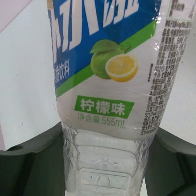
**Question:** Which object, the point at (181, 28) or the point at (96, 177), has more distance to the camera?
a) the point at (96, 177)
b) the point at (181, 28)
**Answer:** a

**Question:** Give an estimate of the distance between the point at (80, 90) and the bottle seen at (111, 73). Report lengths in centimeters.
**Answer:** 1.7 centimetres

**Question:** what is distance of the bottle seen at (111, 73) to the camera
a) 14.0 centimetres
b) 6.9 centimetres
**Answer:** b

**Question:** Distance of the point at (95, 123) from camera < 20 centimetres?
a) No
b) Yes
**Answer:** b

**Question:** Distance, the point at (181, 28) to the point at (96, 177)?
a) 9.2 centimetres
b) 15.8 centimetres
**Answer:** a

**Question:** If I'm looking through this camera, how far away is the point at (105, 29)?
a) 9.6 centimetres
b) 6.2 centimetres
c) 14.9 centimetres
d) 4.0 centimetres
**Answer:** b

